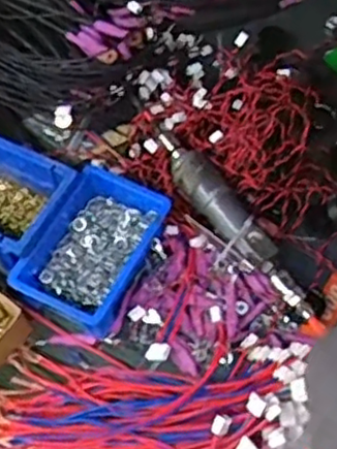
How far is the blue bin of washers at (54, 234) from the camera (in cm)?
67.4
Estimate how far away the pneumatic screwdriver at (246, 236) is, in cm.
69.6
